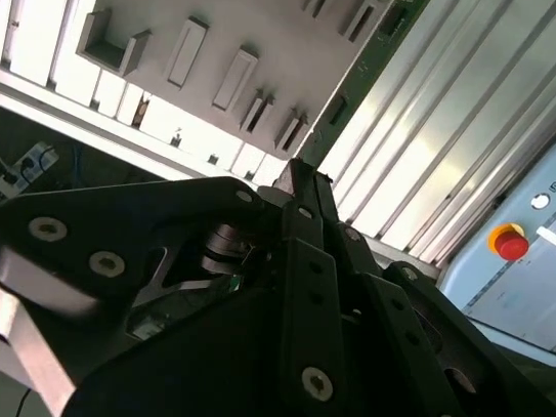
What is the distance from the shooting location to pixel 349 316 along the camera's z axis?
3.97 inches

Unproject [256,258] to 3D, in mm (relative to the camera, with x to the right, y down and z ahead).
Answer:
(-6, 15, 118)

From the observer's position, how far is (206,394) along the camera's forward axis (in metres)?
0.062

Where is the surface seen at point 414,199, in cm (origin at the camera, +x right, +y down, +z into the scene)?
(14.4, -1.0, 42.8)

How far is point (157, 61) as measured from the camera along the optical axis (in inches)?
13.68

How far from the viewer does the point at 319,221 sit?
0.423ft

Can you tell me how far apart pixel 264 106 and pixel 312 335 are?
0.300 meters

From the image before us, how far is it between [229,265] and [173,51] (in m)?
0.274

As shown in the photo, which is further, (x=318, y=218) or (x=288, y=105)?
(x=288, y=105)

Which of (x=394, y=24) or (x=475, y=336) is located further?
(x=394, y=24)

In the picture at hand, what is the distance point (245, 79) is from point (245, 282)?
0.267 meters

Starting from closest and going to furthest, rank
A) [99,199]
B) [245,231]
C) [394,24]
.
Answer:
[99,199] < [245,231] < [394,24]

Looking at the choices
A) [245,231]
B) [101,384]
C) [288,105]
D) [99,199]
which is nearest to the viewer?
[101,384]

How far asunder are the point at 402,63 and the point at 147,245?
0.338 m

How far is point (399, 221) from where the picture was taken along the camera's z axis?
44.2 cm

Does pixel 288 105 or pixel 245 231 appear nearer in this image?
pixel 245 231

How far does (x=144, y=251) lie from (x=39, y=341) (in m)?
0.024

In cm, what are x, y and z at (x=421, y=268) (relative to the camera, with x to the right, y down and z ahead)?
(16.7, 7.1, 47.3)

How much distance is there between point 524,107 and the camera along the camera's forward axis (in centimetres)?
38.1

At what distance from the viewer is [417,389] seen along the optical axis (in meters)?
0.072

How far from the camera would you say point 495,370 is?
95 mm

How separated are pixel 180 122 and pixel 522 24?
1.031ft

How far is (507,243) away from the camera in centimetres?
39.5
